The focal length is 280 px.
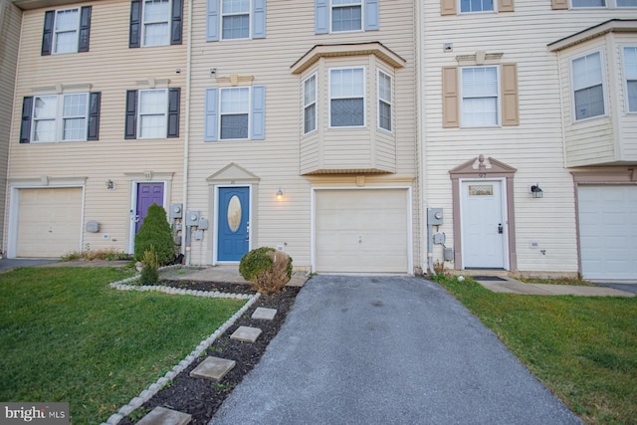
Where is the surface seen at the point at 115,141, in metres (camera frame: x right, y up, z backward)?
(-6.28, 2.19, -8.67)

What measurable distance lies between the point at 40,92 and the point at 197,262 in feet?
25.4

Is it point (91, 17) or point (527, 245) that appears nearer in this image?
point (527, 245)

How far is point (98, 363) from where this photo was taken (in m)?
2.94

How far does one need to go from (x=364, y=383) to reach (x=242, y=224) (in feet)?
19.1

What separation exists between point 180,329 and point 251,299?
134 cm

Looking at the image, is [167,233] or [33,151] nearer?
[167,233]

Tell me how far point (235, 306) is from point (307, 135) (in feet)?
15.4

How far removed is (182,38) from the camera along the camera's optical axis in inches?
335

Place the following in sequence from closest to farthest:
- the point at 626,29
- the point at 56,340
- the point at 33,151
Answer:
1. the point at 56,340
2. the point at 626,29
3. the point at 33,151

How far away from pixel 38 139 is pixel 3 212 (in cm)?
251

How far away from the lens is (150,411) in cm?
231

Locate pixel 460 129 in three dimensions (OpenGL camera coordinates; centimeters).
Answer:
(362, 211, -715)

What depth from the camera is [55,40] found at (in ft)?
29.9

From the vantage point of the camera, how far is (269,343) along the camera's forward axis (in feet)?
11.9

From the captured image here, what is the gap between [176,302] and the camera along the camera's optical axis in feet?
15.2

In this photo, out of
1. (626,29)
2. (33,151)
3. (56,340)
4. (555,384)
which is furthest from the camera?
(33,151)

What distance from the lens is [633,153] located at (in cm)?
618

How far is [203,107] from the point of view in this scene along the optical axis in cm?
821

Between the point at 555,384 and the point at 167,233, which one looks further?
the point at 167,233

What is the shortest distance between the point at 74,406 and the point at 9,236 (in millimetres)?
10039

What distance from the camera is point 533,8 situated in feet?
23.4

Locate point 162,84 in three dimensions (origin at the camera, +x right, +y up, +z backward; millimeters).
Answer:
(-4750, 3916, -8531)
